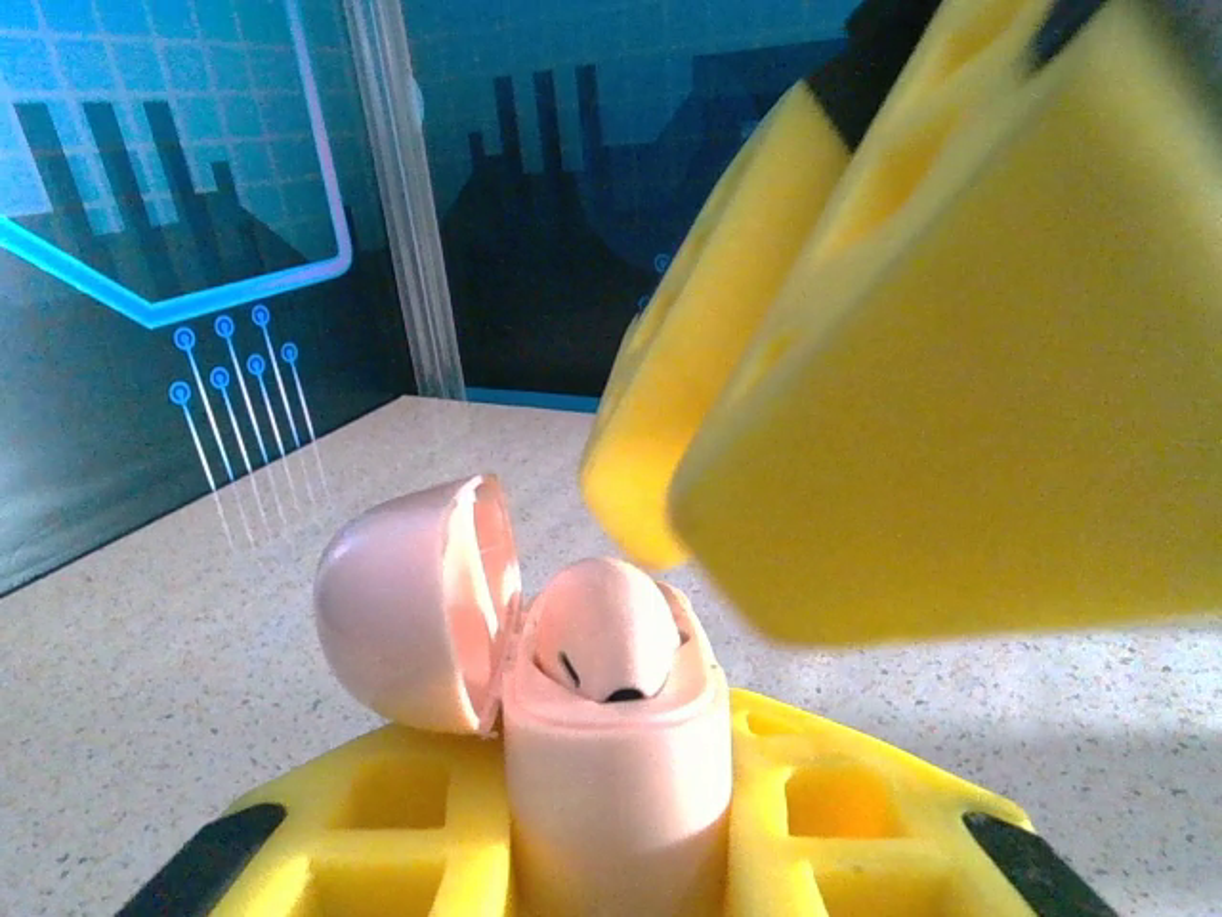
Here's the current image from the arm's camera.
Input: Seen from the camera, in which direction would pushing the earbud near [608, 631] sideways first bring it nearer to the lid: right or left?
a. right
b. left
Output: b
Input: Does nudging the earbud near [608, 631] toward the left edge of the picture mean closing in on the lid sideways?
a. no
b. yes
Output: b
